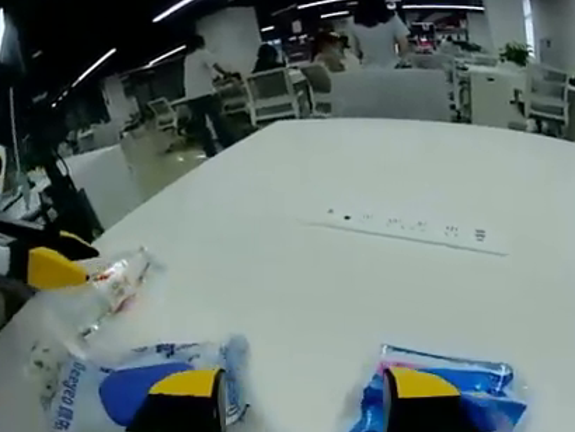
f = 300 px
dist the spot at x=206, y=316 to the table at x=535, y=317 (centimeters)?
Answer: 36.8
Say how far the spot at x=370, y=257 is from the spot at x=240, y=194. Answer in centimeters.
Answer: 32.6
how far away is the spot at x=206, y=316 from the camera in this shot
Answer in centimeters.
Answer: 32.3
